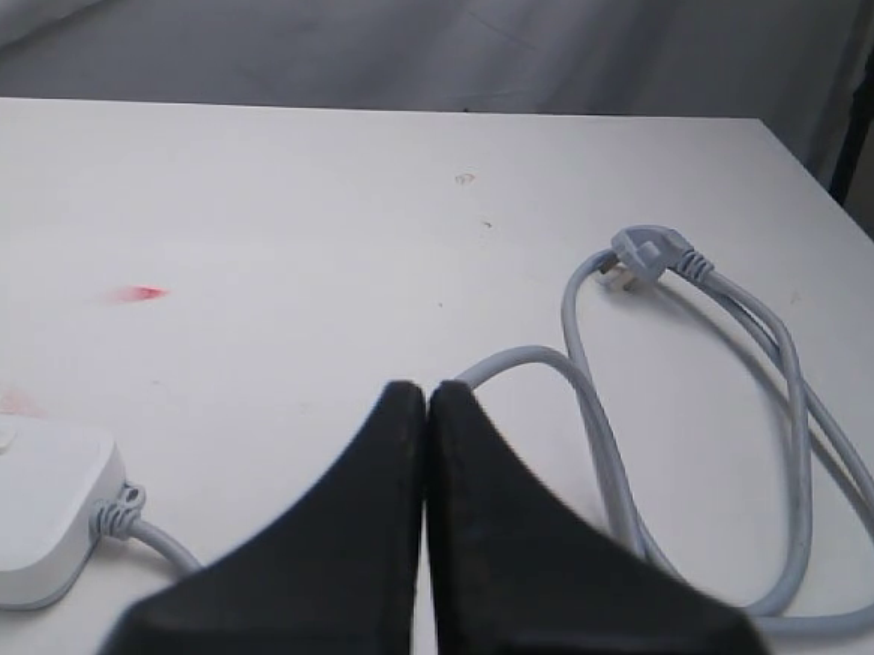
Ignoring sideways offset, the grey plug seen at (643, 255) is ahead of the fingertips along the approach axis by 12.0 inches.
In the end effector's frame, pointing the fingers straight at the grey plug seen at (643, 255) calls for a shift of 5.3 inches to the right and 2.8 inches down.
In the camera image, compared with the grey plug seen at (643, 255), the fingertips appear lower.
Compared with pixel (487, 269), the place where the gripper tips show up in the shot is lower.
